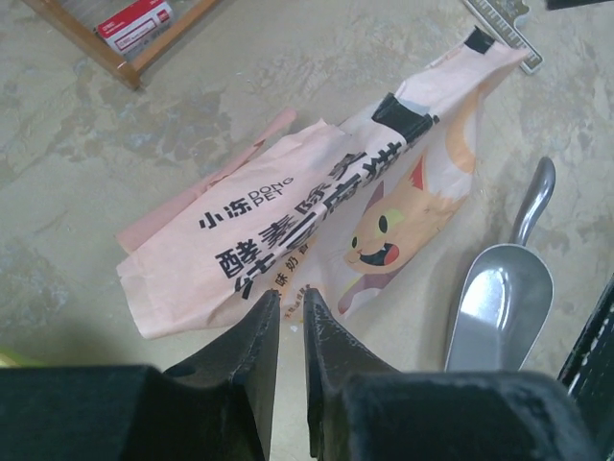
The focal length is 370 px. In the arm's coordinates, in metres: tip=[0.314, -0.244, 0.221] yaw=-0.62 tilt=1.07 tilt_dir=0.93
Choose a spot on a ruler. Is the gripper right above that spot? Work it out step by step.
Ruler: pixel (500, 16)
Where the gripper would land: (289, 305)
Error right in the image ≈ 0.231 m
Error up in the image ≈ 0.325 m
Image right, in the arm's axes = (cos(yaw), sin(yaw)) = (cos(-0.62), sin(-0.62)) = (0.814, -0.581)
Image up, in the arm's axes = (-sin(yaw), cos(yaw)) = (0.581, 0.814)
Move = error right × image right + error up × image up = 0.231 × (0.814, -0.581) + 0.325 × (0.581, 0.814) = (0.377, 0.130) m
Goal = tip + move = (0.314, -0.244) + (0.377, 0.130) = (0.691, -0.114) m
Length of the move = √(0.377² + 0.130²) = 0.399 m
Lined up (within 0.02 m)? 0.399 ≥ 0.02, so no
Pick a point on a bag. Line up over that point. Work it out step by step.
Bag: pixel (329, 213)
Where the gripper would land: (289, 305)
Error right in the image ≈ 0.022 m
Error up in the image ≈ 0.052 m
Image right, in the arm's axes = (cos(yaw), sin(yaw)) = (cos(-0.62), sin(-0.62)) = (0.814, -0.581)
Image up, in the arm's axes = (-sin(yaw), cos(yaw)) = (0.581, 0.814)
Move = error right × image right + error up × image up = 0.022 × (0.814, -0.581) + 0.052 × (0.581, 0.814) = (0.048, 0.030) m
Goal = tip + move = (0.314, -0.244) + (0.048, 0.030) = (0.362, -0.214) m
Length of the move = √(0.048² + 0.030²) = 0.057 m
Lined up before moving (within 0.02 m)? 0.057 ≥ 0.02, so no
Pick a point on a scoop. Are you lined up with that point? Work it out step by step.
Scoop: pixel (508, 288)
Where the gripper would land: (289, 305)
Error right in the image ≈ 0.213 m
Error up in the image ≈ 0.024 m
Image right, in the arm's axes = (cos(yaw), sin(yaw)) = (cos(-0.62), sin(-0.62)) = (0.814, -0.581)
Image up, in the arm's axes = (-sin(yaw), cos(yaw)) = (0.581, 0.814)
Move = error right × image right + error up × image up = 0.213 × (0.814, -0.581) + 0.024 × (0.581, 0.814) = (0.187, -0.104) m
Goal = tip + move = (0.314, -0.244) + (0.187, -0.104) = (0.501, -0.348) m
Length of the move = √(0.187² + (-0.104)²) = 0.214 m
Lined up (within 0.02 m)? 0.214 ≥ 0.02, so no
